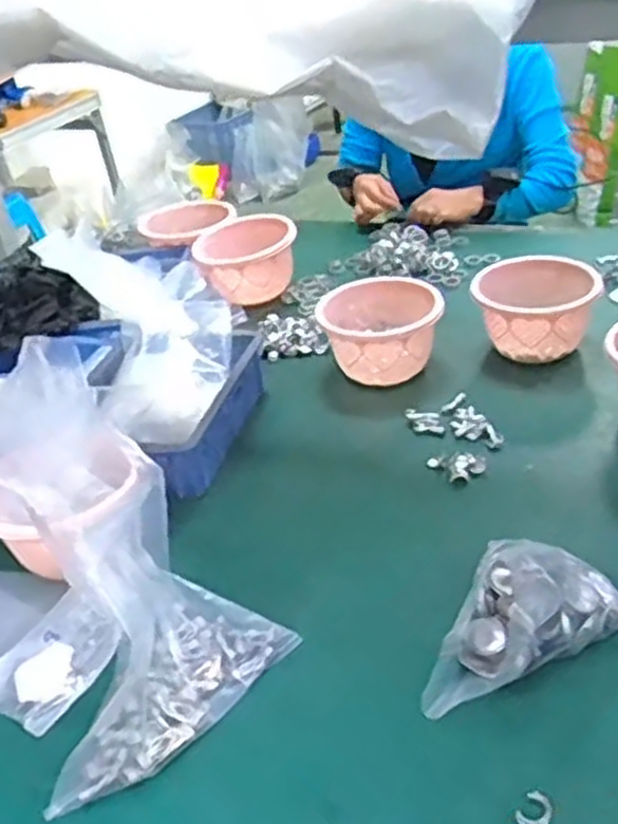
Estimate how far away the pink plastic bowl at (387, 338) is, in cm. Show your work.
Opposite edges: (313, 312), (444, 312)
Physical size ≈ 16.2 cm
Size in pixels = 444 - 313 = 131 px
Focal length ≈ 830 px
Depth = focal length × physical size / size in pixels = 830 × 16.2 / 131 = 102.6 cm
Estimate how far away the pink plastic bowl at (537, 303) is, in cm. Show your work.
Opposite edges: (470, 291), (603, 291)
Physical size ≈ 16.8 cm
Size in pixels = 603 - 470 = 133 px
Depth = focal length × physical size / size in pixels = 830 × 16.8 / 133 = 104.8 cm
